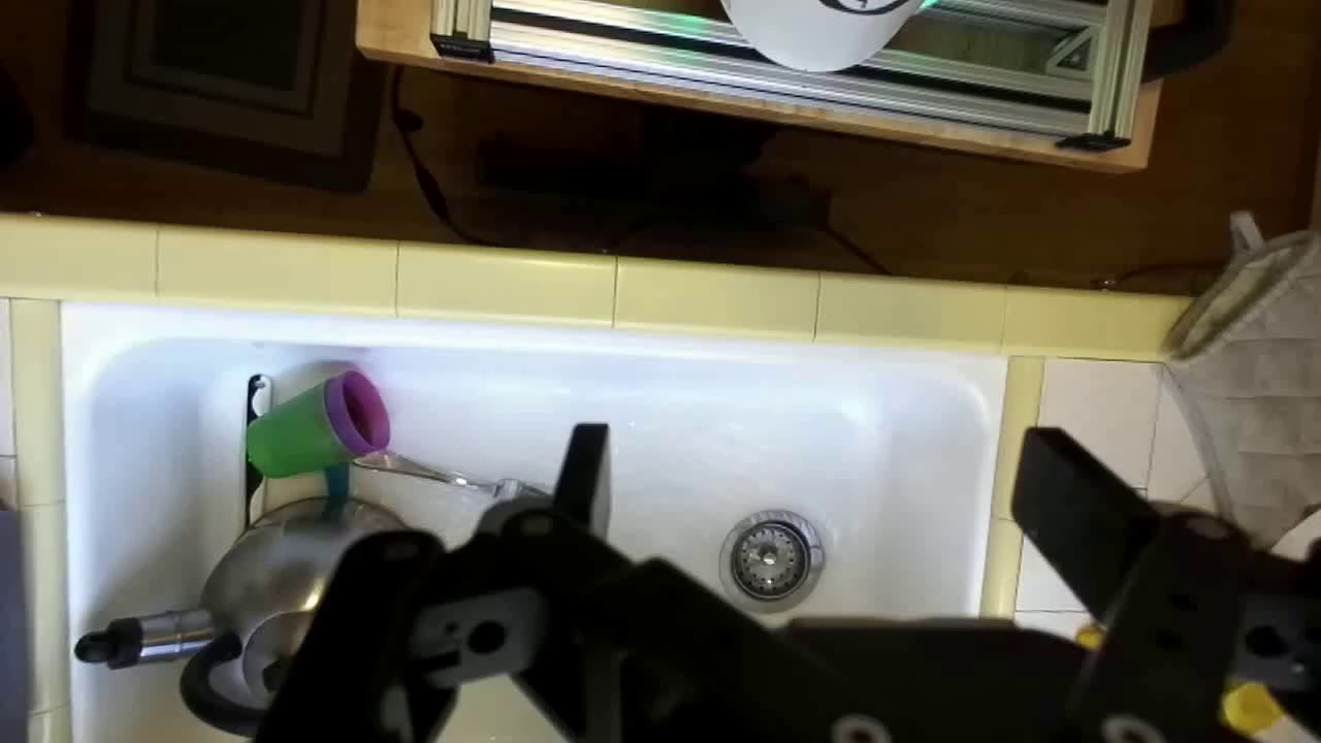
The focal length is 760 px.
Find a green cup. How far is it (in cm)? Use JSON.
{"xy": [293, 431], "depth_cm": 65.7}
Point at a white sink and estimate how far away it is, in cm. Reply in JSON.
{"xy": [899, 453], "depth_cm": 76.6}
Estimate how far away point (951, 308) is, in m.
0.621
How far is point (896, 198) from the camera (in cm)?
165.1
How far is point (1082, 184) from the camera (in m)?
1.708
